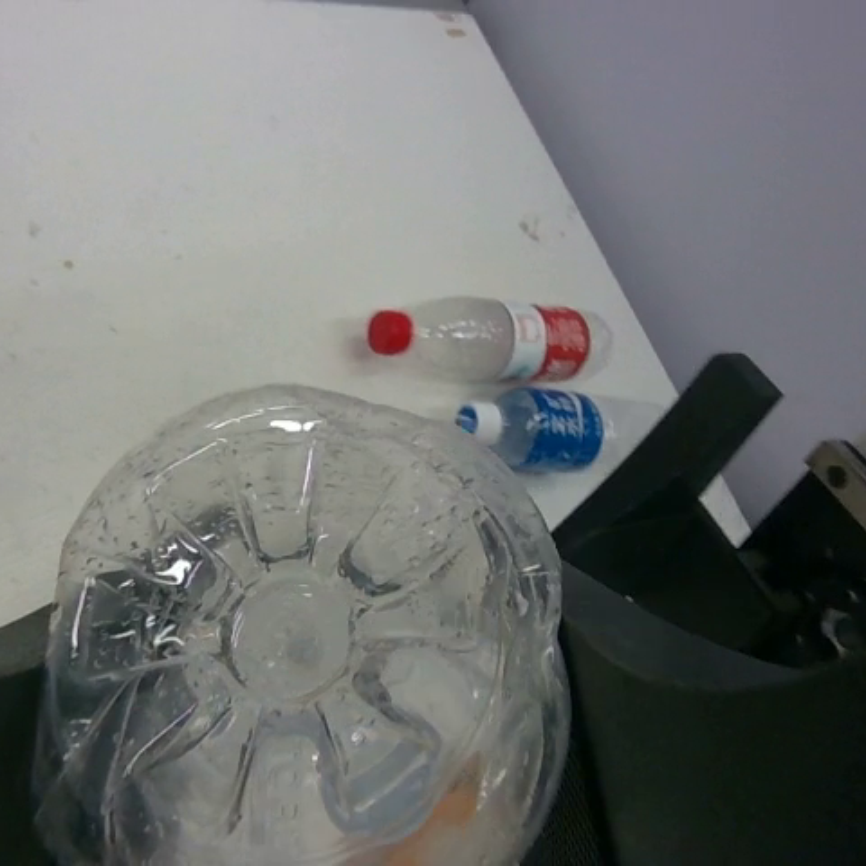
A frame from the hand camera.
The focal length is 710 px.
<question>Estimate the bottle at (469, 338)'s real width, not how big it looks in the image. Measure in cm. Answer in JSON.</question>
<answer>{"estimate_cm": 6.1}</answer>
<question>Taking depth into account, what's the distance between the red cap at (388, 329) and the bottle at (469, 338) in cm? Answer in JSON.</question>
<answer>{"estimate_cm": 6.6}</answer>
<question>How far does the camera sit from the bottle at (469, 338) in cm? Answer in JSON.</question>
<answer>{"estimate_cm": 51.6}</answer>
